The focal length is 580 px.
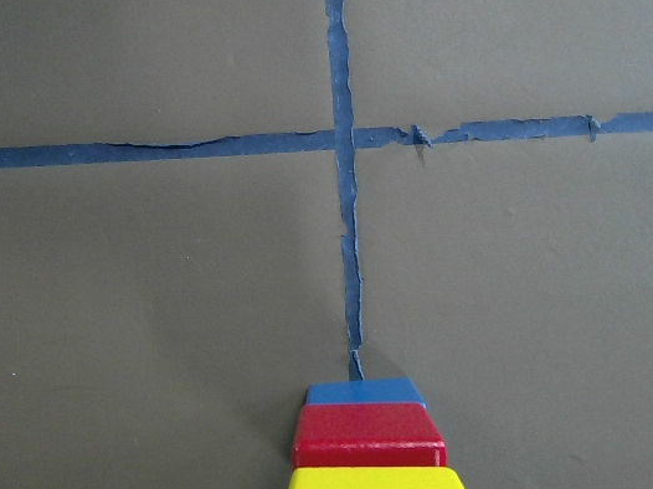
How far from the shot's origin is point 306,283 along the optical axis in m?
0.286

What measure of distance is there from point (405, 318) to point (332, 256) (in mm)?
48

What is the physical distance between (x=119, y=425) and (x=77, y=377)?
0.031 m

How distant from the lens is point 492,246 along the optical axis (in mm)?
287

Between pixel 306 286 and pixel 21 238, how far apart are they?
0.463 feet

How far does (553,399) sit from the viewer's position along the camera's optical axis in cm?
28.6

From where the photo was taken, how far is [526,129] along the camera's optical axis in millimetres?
287

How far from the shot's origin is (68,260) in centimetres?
28.6

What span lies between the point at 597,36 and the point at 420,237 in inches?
5.38

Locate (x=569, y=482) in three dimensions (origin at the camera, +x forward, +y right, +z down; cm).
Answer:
(28.5, 12.0, 11.8)

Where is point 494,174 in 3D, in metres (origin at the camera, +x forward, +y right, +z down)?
(0.287, 0.084, -0.035)

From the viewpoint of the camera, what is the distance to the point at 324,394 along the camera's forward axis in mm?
265

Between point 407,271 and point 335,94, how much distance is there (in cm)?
9.5

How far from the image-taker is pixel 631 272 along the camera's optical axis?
0.286m

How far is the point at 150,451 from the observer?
11.22 inches

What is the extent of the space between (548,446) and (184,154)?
23.1 cm

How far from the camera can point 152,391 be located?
28.5 centimetres

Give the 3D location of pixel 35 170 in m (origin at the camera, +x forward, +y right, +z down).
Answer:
(0.286, -0.143, -0.036)
